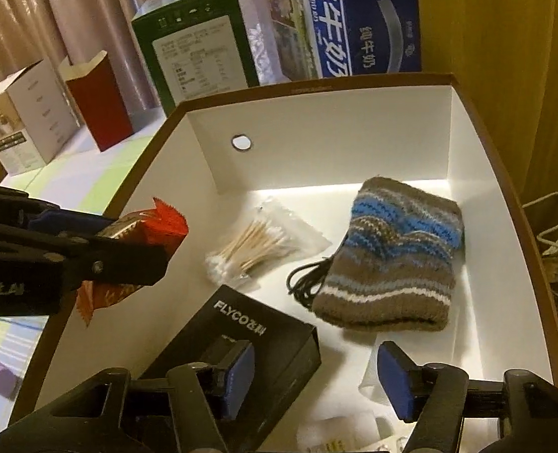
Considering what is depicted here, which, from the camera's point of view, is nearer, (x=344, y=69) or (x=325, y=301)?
(x=325, y=301)

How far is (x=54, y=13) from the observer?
1.209 metres

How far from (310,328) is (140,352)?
0.126m

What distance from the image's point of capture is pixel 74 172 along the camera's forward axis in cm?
56.4

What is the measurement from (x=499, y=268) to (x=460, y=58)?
0.434 m

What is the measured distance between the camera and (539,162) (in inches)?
22.60

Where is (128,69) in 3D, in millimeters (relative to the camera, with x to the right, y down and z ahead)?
(-641, -668, 1407)

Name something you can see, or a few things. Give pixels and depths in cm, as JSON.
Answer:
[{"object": "white bottle", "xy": [332, 437], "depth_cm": 18.7}]

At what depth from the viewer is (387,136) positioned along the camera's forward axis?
1.053 ft

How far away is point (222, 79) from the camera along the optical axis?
435mm

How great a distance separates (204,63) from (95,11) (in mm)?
1257

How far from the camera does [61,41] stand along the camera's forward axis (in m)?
1.306

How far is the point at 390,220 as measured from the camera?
26.5 centimetres

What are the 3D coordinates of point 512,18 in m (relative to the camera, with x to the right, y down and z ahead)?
(0.330, -0.319, 0.415)

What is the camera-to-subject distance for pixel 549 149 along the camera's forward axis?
55.0 centimetres

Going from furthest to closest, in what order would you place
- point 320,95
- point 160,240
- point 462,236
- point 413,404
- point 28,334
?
point 28,334, point 320,95, point 462,236, point 160,240, point 413,404

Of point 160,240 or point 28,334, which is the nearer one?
point 160,240

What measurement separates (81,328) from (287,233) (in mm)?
185
